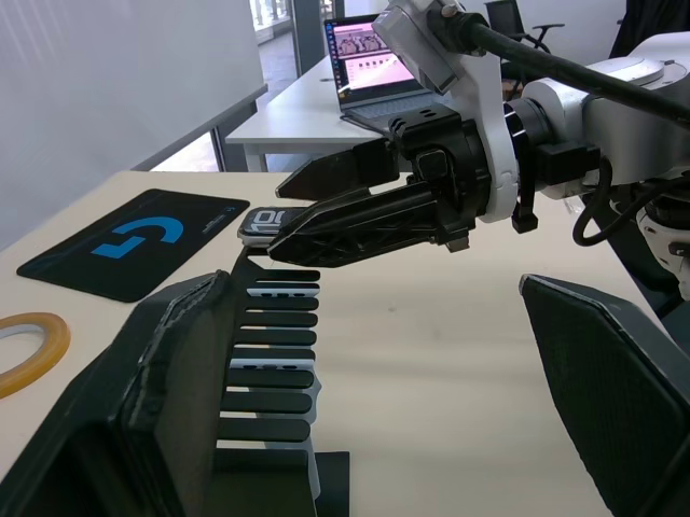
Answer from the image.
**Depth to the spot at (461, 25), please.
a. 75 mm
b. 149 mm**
b

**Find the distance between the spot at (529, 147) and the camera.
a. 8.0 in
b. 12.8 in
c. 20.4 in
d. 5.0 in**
a

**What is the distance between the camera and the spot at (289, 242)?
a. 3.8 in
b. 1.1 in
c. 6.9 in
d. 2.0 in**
c

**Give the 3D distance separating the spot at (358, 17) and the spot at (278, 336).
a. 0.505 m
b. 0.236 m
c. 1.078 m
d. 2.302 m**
c

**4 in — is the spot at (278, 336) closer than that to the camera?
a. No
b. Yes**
a

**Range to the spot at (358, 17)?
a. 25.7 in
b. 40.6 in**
b

